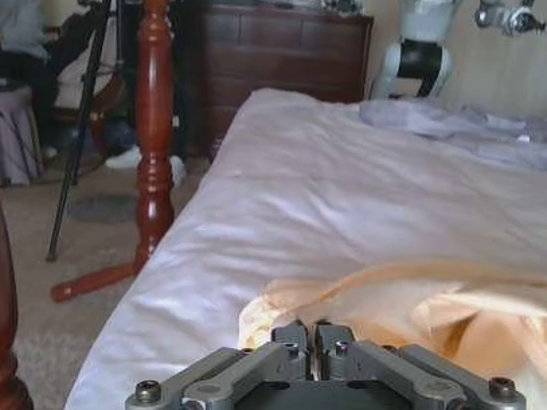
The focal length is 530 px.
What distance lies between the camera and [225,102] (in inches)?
127.54

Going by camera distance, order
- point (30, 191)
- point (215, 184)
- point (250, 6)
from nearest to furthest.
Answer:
point (215, 184) < point (30, 191) < point (250, 6)

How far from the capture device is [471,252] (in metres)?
0.696

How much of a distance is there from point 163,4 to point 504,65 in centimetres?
296.0

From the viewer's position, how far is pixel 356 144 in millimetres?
1212

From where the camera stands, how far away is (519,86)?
141.85 inches

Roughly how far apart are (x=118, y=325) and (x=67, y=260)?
4.990 ft

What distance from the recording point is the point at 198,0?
3.033 metres

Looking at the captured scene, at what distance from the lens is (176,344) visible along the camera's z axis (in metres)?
0.458

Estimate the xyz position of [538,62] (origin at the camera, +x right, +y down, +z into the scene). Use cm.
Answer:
(178.6, -96.1, 354.1)

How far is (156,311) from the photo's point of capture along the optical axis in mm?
512

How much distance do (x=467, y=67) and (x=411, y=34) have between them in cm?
175.4

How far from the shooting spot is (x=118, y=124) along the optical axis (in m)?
3.250

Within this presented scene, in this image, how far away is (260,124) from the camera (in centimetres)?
133.0

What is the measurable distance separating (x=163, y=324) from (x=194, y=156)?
114.19 inches

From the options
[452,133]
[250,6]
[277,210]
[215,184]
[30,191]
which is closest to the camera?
[277,210]

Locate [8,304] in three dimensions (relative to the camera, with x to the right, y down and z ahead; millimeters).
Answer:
(-263, 99, 525)

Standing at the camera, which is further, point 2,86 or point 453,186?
point 2,86

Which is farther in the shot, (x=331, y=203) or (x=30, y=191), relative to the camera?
(x=30, y=191)

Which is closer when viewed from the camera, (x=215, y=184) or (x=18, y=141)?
(x=215, y=184)

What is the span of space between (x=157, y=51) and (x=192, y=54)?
74.60 inches

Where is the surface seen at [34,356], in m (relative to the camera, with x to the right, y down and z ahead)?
(-0.630, 0.401, 1.388)

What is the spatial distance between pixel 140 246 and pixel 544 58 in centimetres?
319.5
